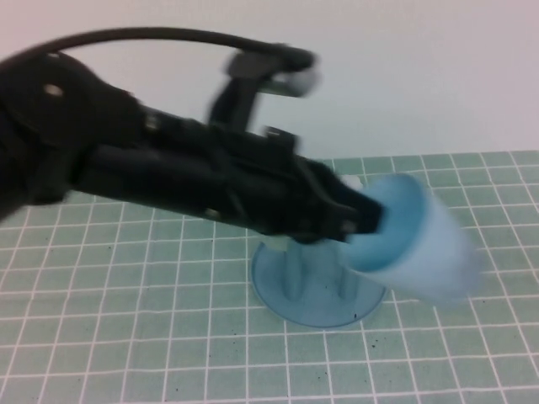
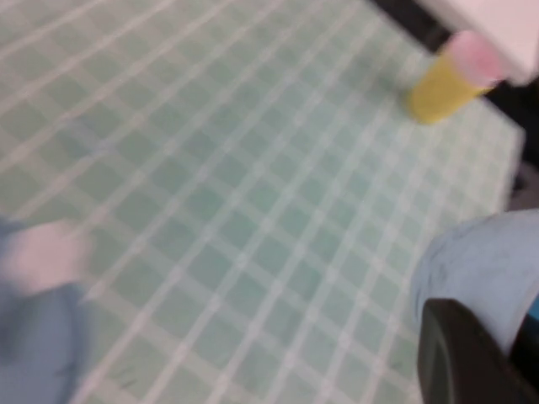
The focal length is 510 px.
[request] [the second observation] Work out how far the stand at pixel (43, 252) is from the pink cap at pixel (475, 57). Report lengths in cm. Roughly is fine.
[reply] Close to 52 cm.
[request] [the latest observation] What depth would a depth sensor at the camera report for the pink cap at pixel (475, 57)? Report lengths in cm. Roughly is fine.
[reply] 62 cm from the camera.
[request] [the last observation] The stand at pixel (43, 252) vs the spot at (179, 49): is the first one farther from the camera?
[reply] no
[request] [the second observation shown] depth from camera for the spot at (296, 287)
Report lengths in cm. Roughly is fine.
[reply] 46 cm, roughly.
